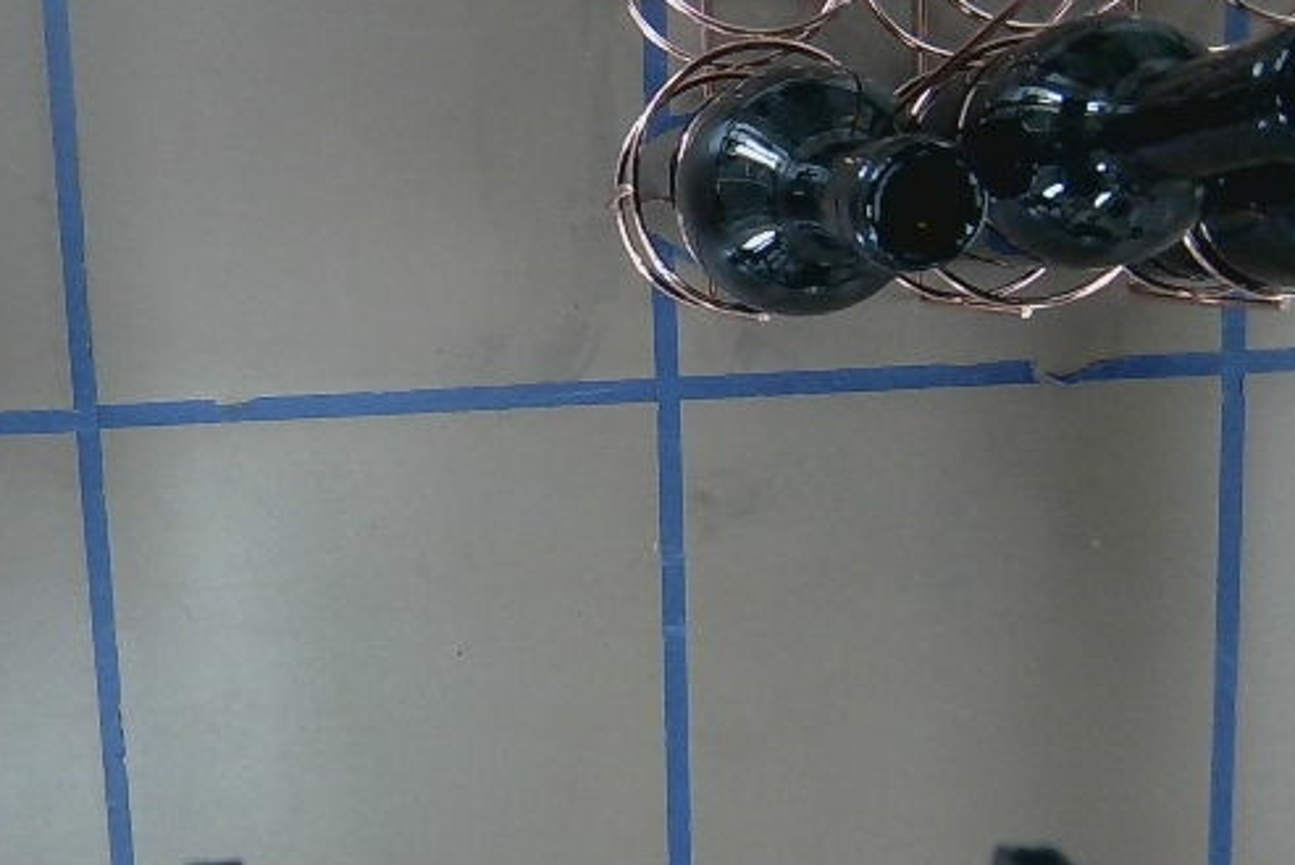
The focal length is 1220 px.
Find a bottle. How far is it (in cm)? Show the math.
Pixel: (810, 195)
Endpoints: (767, 72), (869, 294)
Span in pixels = sqrt((869 - 767)^2 + (294 - 72)^2) = 244 px
Physical span ≈ 6.9 cm
Distance from the camera = focal length * physical span / span in pixels = 1220 * 6.9 / 244 = 34.5 cm
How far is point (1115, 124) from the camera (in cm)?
32.0
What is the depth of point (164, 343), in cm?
51.1
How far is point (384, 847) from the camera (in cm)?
53.7
